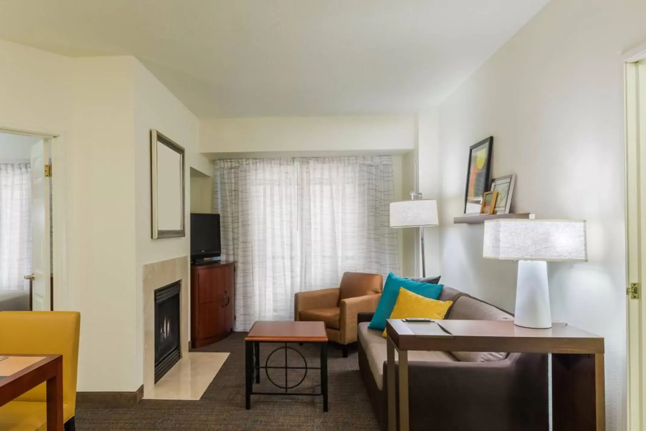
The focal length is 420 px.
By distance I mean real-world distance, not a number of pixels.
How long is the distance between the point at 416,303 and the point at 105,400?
2477 millimetres

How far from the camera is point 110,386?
116 inches

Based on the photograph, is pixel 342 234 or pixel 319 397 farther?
pixel 342 234

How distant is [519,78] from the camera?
2.97m

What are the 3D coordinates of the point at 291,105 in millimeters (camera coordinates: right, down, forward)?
(-356, -1160, 4531)

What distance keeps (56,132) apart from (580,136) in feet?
11.0

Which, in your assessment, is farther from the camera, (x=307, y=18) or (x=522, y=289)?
(x=307, y=18)

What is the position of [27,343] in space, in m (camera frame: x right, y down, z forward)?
(-1.53, 0.66, 2.00)

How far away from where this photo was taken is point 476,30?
9.70 ft

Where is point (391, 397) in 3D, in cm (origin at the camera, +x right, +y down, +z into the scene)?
(36, 97, 222)

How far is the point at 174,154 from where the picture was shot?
156 inches

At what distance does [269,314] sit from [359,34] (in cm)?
365

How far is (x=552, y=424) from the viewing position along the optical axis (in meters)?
2.34

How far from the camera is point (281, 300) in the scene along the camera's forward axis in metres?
5.38

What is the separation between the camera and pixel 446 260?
4445 millimetres

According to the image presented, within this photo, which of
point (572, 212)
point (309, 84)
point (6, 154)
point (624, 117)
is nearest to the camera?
point (624, 117)

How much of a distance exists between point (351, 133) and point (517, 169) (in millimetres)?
2457

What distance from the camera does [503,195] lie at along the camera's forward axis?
3090 mm

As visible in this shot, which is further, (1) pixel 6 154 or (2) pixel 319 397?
(1) pixel 6 154

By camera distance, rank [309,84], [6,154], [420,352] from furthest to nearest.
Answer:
[6,154] > [309,84] > [420,352]

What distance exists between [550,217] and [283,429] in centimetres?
209

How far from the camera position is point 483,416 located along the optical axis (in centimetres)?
235

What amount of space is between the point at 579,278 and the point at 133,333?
114 inches
